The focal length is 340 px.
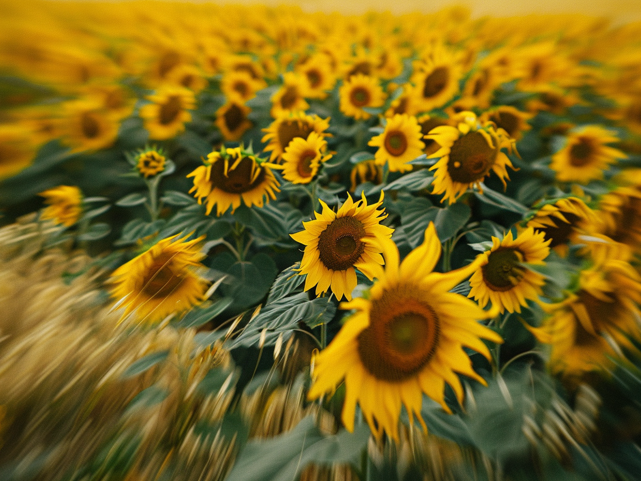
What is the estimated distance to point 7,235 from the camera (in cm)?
139

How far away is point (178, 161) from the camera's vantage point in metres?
2.09

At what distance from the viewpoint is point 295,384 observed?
0.96 meters

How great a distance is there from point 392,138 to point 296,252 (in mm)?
625

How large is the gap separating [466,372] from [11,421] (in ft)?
3.82

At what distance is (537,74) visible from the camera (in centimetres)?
212

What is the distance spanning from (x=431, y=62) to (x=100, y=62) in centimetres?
217

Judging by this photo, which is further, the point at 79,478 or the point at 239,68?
the point at 239,68

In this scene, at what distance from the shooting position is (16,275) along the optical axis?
129cm

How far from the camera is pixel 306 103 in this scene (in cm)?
202

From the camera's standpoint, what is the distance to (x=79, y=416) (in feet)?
2.94

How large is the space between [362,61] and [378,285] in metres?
2.06

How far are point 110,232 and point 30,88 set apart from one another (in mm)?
983

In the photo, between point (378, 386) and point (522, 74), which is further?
point (522, 74)

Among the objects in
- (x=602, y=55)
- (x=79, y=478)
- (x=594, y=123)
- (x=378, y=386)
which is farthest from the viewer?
(x=602, y=55)

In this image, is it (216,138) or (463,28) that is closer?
(216,138)

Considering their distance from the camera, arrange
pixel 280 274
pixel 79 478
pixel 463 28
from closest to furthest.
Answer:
pixel 79 478, pixel 280 274, pixel 463 28

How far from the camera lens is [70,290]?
121 cm

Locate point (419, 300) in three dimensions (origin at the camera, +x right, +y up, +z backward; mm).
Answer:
(174, -105, -588)

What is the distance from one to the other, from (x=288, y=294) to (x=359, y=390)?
54 cm

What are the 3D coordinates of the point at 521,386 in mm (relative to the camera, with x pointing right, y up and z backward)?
(411, -299, -684)

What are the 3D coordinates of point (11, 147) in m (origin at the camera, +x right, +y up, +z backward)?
(-1.67, 0.50, -1.86)

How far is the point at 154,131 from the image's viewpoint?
2.00 m
